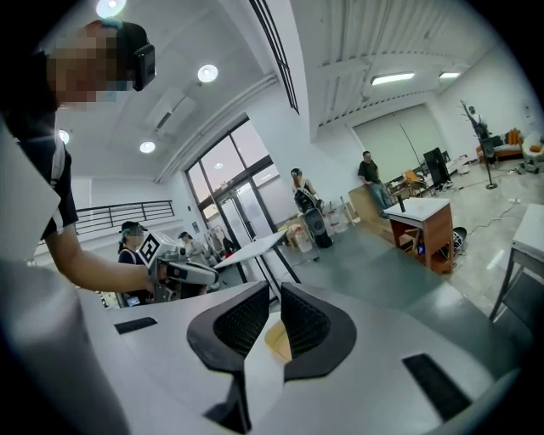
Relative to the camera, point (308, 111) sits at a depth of 1.84 metres.
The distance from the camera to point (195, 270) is 0.23 metres.
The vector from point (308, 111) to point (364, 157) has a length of 1.90 metres.
